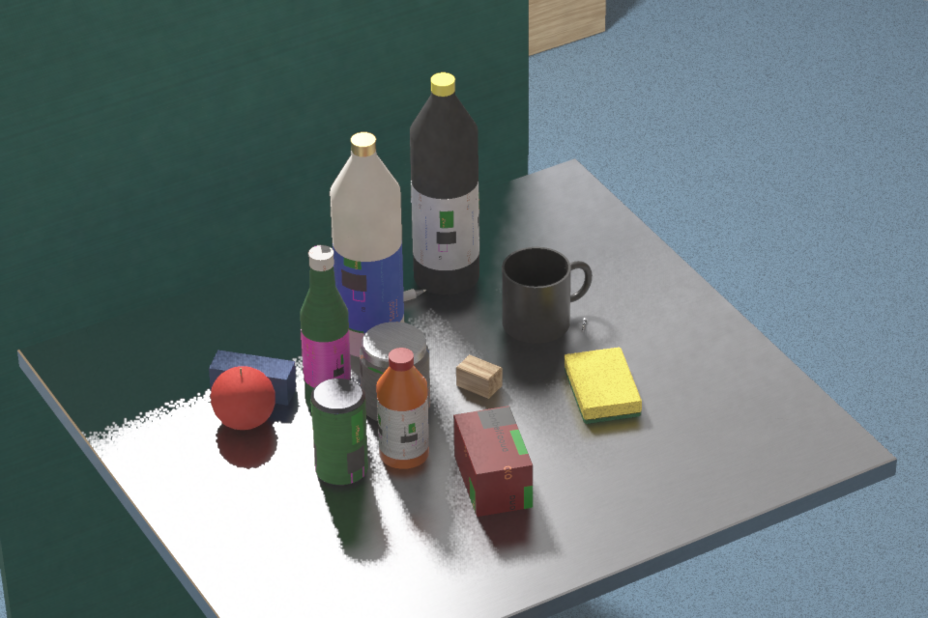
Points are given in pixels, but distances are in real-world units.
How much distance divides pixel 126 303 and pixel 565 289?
2.157 ft

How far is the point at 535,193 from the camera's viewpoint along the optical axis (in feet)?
14.008

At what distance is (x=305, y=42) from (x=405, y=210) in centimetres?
36.3

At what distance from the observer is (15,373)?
13.847ft

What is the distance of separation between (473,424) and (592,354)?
0.807 ft

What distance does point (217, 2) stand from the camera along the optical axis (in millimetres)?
4058

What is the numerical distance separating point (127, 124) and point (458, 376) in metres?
0.573

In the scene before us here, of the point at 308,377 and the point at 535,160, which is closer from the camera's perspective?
the point at 308,377

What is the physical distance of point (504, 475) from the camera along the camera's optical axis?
3706 millimetres

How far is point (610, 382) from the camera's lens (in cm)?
389.9

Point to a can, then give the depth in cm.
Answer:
(339,432), 372.8 cm

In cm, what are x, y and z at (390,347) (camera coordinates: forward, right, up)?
(383.2, -9.2, -4.7)

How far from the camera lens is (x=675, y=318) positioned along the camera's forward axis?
4043 millimetres

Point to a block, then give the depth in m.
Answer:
[478,377], 3.902 m

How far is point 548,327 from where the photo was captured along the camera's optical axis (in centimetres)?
399.2

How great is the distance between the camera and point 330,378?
386.0cm

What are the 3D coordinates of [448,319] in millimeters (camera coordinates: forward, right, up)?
(4047, -21, -13)

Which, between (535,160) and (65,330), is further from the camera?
(535,160)
